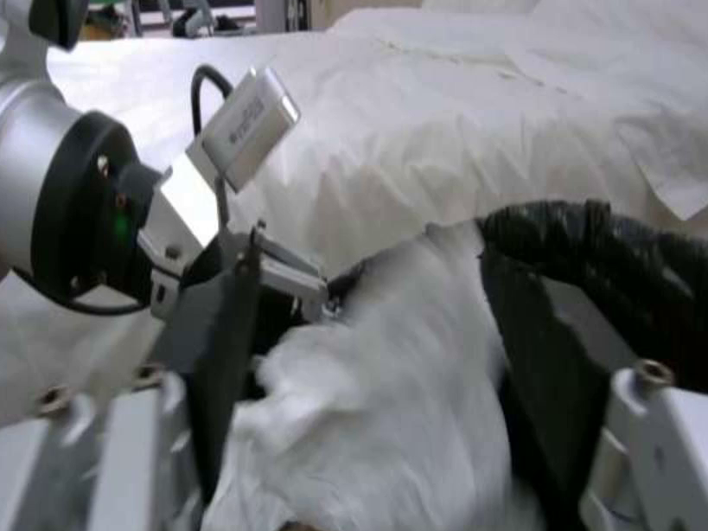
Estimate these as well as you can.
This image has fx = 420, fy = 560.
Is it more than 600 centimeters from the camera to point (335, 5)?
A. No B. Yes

A.

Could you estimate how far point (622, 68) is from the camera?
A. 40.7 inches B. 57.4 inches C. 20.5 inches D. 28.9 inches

D.

